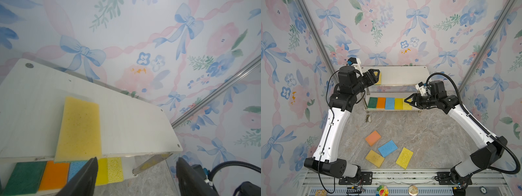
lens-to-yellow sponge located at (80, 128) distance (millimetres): 213
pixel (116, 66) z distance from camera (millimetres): 462
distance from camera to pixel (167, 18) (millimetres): 380
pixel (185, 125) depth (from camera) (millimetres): 852
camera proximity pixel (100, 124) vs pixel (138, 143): pixel (100, 124)
